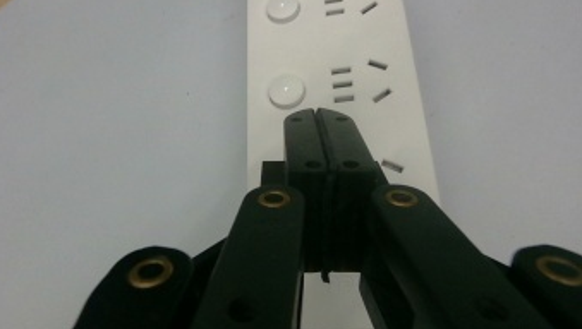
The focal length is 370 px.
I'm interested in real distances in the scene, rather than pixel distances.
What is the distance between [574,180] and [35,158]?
0.884 feet

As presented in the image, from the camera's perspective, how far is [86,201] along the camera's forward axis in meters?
0.195

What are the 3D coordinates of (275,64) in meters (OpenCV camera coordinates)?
(-0.007, -0.044, 0.163)

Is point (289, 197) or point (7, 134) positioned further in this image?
point (7, 134)

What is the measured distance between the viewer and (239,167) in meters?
0.184

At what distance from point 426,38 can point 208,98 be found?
11.8 cm

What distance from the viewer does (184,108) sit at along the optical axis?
20.2cm

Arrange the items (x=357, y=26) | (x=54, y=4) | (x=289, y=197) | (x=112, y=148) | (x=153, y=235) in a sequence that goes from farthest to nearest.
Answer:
(x=54, y=4) → (x=112, y=148) → (x=153, y=235) → (x=357, y=26) → (x=289, y=197)

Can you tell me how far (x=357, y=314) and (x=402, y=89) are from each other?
8.6 centimetres

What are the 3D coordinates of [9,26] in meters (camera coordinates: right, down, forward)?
(-0.197, -0.097, 0.255)

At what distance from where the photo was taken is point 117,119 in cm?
20.9

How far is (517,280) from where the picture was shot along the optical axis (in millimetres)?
62

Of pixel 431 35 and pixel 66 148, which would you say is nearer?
pixel 431 35

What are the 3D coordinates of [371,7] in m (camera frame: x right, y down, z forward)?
(0.035, -0.069, 0.163)

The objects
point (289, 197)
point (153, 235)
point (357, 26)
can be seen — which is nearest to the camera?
point (289, 197)

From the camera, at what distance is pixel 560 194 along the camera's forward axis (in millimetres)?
152

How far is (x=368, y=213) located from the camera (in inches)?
3.12

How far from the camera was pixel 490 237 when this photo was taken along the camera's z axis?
0.498 feet

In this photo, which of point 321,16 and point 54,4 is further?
point 54,4

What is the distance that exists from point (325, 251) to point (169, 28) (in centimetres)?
19.1

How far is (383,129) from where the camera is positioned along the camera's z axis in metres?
0.143

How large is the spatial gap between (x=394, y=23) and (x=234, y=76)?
0.289ft
